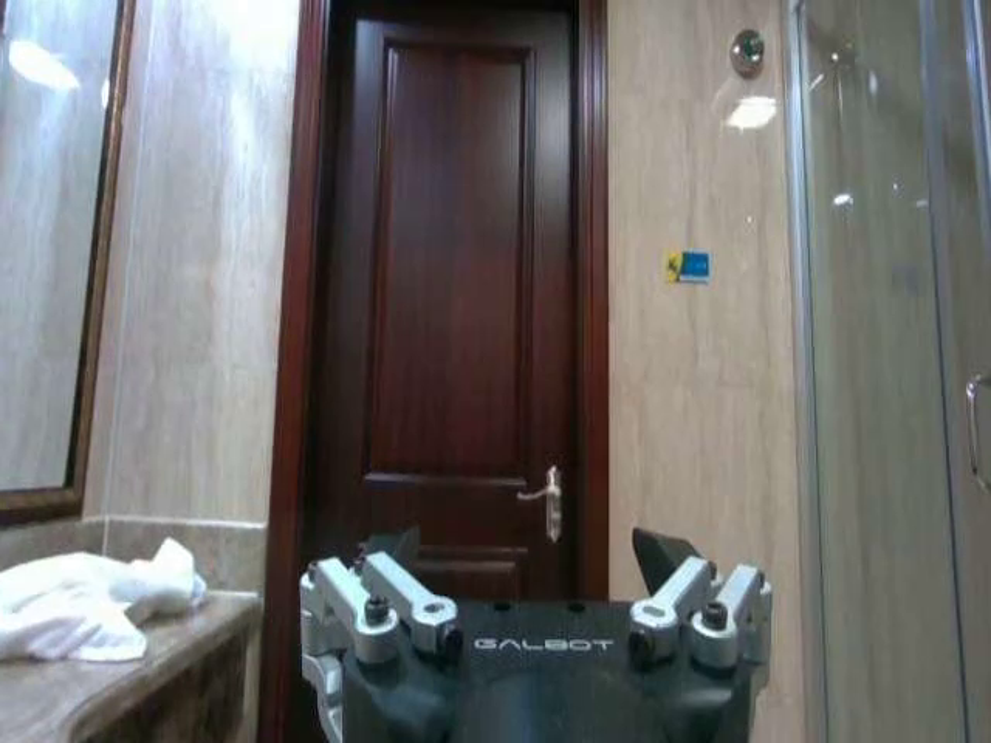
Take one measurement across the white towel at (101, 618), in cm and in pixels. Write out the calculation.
Actual size ≈ 18.0 cm
Opposite edges: (92, 555), (108, 659)
Size in pixels = sqrt((108 - 92)^2 + (659 - 555)^2) = 105 px
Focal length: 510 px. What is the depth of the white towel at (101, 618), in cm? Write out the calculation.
Depth = focal length * actual size / size in pixels = 510 * 18.0 / 105 = 87.4 cm
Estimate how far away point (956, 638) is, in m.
0.893
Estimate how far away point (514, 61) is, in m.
1.486
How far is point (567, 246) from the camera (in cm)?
142.4
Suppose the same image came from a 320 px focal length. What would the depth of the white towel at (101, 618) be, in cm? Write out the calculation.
Depth = focal length * actual size / size in pixels = 320 * 18.0 / 105 = 54.9 cm
